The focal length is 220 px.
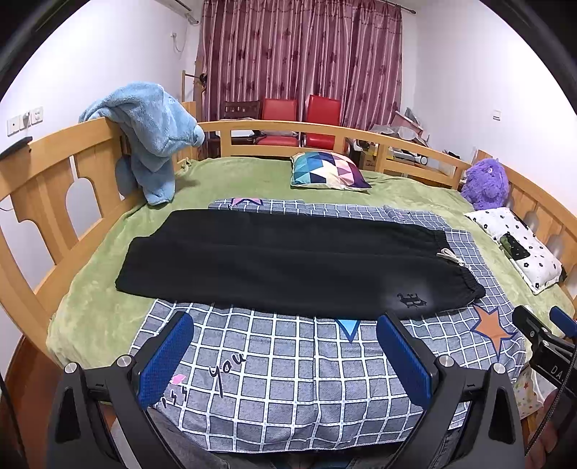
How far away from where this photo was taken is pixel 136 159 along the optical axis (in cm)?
66.2

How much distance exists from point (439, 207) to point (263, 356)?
44.57 inches

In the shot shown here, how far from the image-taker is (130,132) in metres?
0.546

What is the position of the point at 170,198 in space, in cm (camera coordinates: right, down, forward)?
(-44.1, -19.9, 75.8)

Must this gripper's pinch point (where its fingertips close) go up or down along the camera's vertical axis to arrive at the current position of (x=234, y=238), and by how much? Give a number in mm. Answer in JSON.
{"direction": "up", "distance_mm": 68}

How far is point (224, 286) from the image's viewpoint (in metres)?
0.442

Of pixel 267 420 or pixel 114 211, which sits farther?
pixel 114 211

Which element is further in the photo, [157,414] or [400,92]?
[400,92]

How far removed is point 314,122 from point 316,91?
418 mm

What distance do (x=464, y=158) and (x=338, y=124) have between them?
135.3 cm

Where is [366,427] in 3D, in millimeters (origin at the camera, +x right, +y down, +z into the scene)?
(133, 290, 260)

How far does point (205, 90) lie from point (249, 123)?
64.22 inches

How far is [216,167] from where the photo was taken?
108.7cm

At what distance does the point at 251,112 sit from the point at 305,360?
2.467 m

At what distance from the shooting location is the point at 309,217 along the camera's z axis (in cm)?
69.6

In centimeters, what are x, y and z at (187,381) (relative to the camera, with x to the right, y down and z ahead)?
(-15.5, 20.7, 28.5)

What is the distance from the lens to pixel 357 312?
0.415 meters

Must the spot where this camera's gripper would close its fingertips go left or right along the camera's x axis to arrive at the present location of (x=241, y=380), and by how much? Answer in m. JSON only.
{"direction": "left", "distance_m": 0.068}

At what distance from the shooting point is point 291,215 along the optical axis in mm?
696

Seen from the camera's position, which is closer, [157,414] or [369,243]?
[157,414]

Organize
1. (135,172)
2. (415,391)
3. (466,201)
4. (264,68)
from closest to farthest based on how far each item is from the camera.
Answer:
1. (415,391)
2. (135,172)
3. (466,201)
4. (264,68)

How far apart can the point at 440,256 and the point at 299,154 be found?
833 mm

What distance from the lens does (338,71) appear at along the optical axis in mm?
1831

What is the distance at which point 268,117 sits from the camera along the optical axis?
2041mm

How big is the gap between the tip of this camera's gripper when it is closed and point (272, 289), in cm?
32.1

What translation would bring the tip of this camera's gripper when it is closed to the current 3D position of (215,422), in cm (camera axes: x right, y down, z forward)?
(-10.4, 22.0, 11.5)

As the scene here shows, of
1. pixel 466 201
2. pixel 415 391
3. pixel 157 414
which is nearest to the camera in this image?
pixel 415 391
